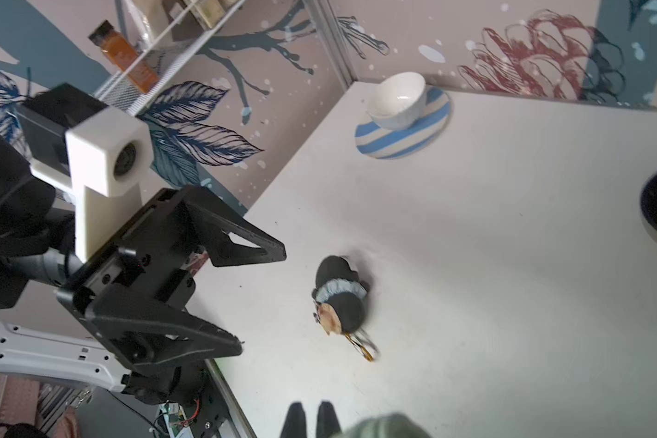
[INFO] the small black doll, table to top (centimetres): 6.7
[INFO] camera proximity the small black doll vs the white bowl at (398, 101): small black doll
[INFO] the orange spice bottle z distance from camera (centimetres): 51.2
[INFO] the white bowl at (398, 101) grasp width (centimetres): 11.8
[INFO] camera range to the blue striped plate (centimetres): 68.4
